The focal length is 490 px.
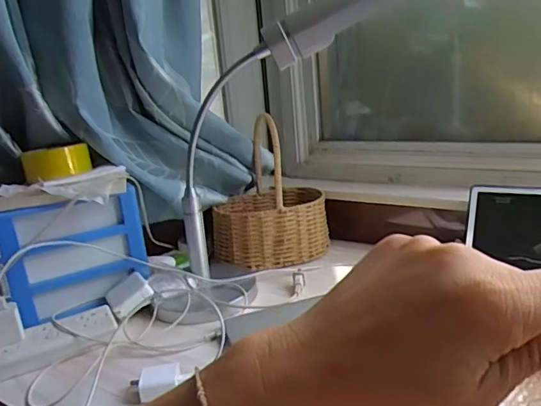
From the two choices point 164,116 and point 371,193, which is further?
point 371,193

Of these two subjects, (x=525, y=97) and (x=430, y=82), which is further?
(x=430, y=82)

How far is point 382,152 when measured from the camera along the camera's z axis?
3.241 feet

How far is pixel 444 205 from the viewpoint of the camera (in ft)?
3.120

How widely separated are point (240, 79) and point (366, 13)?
0.451 m

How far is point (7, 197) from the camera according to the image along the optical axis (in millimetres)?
734

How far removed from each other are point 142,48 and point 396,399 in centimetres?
74.5

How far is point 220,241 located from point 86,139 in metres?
0.300

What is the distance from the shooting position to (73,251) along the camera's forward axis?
76.5 centimetres

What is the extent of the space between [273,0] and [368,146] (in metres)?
0.375

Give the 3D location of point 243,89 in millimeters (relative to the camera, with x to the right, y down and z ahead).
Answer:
(-61, -257, 1098)

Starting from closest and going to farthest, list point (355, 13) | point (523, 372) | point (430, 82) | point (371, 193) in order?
point (523, 372), point (355, 13), point (371, 193), point (430, 82)

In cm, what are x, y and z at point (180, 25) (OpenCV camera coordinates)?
(-17.4, -34.2, 94.1)

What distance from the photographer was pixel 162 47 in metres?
0.874

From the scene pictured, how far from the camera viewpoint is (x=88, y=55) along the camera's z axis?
0.791 m

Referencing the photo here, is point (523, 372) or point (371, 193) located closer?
point (523, 372)

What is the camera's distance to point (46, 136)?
2.708 feet

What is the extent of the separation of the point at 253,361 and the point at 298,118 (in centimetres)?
93.6

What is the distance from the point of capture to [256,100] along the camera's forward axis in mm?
1112

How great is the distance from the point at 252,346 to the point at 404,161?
824mm

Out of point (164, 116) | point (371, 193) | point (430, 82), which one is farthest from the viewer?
point (430, 82)

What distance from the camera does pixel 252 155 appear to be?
0.981 metres

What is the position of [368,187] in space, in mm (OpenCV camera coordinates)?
(205, -33, 1014)
